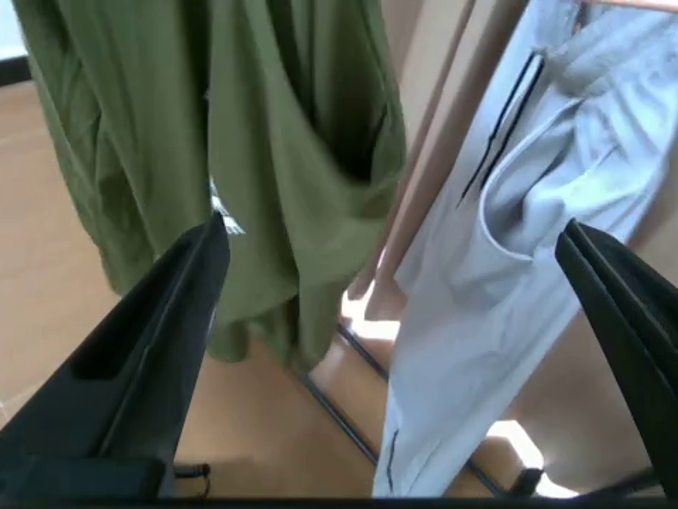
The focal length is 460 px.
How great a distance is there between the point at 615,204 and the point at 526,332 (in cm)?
14.3

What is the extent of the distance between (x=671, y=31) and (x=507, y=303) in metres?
0.223

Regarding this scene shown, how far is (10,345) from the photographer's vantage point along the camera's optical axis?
111.7 centimetres

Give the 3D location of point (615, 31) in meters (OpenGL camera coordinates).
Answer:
(0.178, 0.143, -0.286)

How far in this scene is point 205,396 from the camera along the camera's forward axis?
98.5 cm

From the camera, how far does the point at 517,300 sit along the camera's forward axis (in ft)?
1.251

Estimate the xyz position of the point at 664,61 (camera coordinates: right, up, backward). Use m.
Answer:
(0.199, 0.118, -0.270)

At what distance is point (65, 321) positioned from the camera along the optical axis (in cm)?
116.9

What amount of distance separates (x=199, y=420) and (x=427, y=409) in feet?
1.975

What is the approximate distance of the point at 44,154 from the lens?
1.488 meters

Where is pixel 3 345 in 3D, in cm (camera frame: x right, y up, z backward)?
(-78.5, -21.4, -111.5)

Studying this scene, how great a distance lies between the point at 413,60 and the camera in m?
0.573

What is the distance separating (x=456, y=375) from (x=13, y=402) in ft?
3.388

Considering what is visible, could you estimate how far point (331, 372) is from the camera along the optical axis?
105.4 centimetres

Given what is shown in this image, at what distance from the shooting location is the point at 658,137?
10.37 inches

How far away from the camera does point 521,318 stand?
0.384 m

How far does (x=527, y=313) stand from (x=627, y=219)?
11.9 cm
